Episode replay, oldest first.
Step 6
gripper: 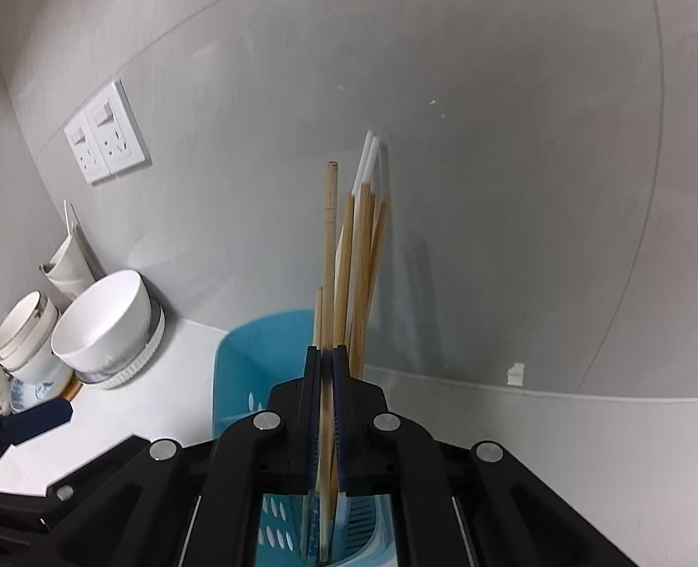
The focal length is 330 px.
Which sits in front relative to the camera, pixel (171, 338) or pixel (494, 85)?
Pixel (494, 85).
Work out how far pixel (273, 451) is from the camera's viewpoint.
7.1 cm.
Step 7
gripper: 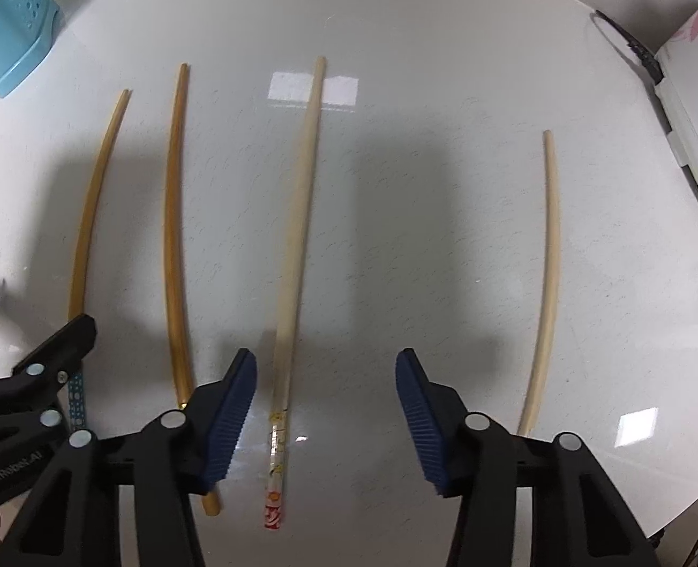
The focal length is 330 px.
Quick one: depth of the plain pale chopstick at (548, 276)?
14.3 cm.
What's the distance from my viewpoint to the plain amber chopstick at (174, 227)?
13.2 cm.
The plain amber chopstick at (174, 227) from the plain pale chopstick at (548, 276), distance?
18.0 cm.
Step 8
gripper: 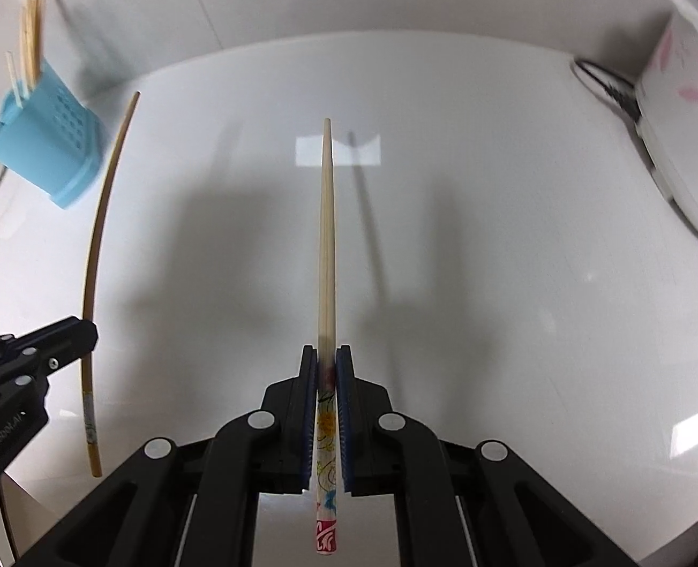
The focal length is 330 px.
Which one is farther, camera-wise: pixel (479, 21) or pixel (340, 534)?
Pixel (479, 21).
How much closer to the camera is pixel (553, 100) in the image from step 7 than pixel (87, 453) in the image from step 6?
11.9 cm.
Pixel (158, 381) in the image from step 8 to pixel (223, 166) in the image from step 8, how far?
18.0 cm.
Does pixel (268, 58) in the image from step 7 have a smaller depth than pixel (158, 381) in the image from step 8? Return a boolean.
True
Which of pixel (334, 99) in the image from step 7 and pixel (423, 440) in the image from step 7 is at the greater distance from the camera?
Pixel (334, 99) in the image from step 7.
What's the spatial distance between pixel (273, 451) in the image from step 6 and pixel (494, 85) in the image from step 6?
17.2 cm.
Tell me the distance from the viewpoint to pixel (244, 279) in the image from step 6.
30.9 cm.
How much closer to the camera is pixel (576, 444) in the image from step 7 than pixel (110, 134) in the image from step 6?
17.5 cm.
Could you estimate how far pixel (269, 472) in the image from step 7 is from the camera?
12.2 cm.
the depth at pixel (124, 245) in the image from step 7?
13.0 cm.
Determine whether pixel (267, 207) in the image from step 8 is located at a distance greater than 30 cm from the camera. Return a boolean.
False
